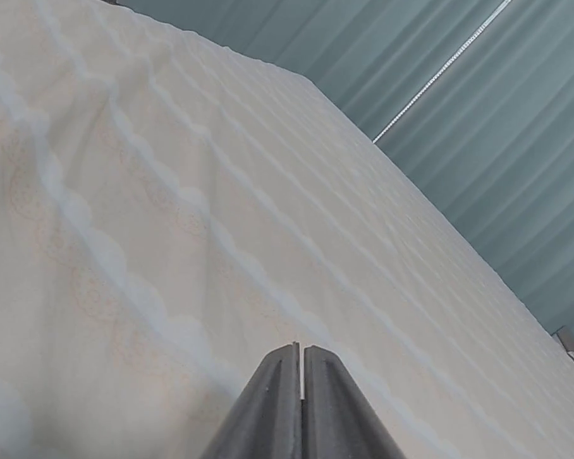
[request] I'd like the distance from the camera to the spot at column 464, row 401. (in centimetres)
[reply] The spot at column 464, row 401 sits about 26.7 centimetres away.
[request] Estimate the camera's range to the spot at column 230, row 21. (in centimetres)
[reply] About 134.7 centimetres.
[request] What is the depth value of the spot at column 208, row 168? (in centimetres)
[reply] About 24.9 centimetres.
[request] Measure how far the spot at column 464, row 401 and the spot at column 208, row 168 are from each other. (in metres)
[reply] Around 0.308 metres.
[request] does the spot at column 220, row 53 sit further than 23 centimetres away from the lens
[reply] yes
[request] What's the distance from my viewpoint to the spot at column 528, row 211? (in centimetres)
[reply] I'd estimate 119.0 centimetres.
